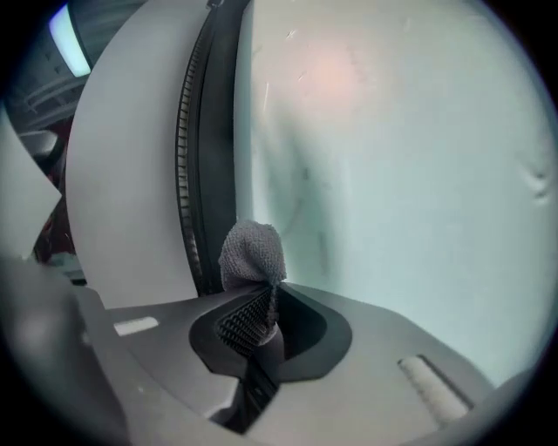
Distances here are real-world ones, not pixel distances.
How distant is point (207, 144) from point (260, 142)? 9.6 cm.
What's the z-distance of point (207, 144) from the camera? 16.6 cm.
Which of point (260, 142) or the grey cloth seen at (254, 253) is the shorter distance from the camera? The grey cloth seen at (254, 253).
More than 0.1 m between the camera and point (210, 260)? Yes.
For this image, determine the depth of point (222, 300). 6.9 cm.
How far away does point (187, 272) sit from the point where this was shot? 25.6 cm.
